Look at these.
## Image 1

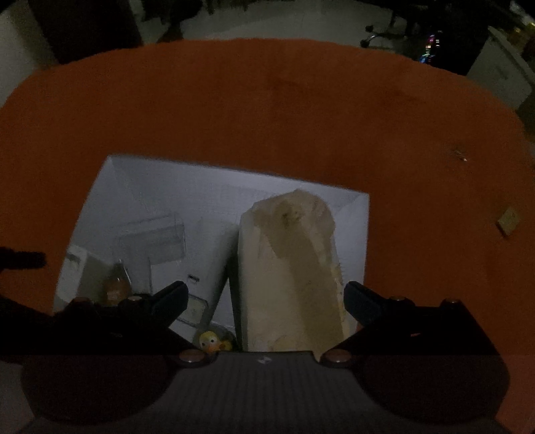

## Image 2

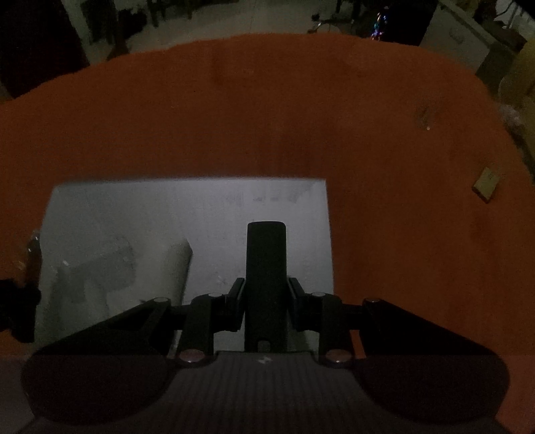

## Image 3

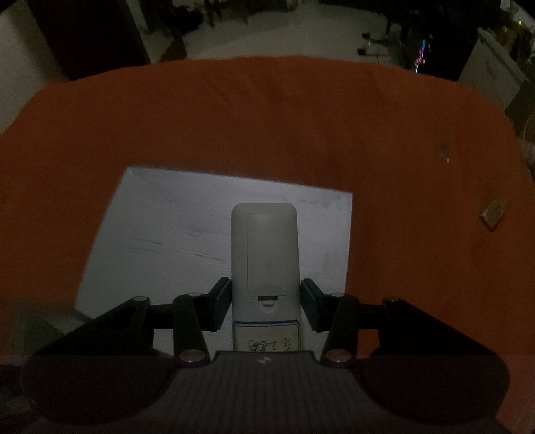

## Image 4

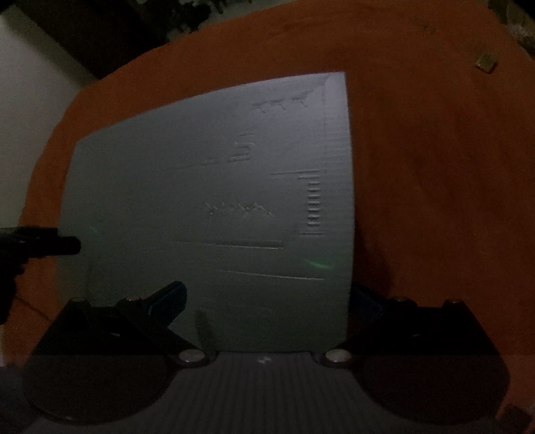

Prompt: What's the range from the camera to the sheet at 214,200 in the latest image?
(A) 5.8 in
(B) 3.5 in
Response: (A)

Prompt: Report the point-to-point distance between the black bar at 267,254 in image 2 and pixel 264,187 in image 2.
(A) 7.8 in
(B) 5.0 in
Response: (B)

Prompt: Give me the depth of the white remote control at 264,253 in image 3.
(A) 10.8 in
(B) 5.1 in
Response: (B)

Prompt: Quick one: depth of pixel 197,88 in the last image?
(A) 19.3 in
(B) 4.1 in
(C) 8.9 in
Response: (A)

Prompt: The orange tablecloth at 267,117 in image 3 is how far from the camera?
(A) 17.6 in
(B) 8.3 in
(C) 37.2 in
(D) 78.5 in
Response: (A)

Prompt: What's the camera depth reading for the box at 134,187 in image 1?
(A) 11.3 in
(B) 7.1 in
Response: (A)

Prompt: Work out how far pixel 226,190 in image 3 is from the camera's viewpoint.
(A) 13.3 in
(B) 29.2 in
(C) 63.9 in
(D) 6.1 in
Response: (A)

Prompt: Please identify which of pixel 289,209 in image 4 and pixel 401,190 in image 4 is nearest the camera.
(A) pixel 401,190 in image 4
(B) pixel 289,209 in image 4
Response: (B)

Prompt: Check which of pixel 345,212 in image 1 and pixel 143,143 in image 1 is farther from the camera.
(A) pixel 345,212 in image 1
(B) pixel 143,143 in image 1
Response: (B)

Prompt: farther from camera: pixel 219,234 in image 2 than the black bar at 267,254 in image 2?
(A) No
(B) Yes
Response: (B)

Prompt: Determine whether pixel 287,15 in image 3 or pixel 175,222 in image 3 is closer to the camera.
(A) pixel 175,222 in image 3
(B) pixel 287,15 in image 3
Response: (A)

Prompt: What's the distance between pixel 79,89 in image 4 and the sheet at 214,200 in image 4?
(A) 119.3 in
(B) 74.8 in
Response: (B)

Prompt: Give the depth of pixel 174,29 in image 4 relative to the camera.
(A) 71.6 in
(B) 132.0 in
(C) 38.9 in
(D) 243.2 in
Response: (A)

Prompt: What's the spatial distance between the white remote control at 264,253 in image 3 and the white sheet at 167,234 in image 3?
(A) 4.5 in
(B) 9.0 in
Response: (B)

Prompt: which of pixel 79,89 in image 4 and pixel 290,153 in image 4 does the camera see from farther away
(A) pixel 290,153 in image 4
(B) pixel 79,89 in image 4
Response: (B)

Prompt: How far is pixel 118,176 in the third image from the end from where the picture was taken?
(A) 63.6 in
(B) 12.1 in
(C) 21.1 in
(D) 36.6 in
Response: (B)

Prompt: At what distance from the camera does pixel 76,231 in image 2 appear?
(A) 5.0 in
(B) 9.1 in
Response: (B)

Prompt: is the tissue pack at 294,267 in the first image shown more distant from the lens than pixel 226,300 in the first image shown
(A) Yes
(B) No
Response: (B)

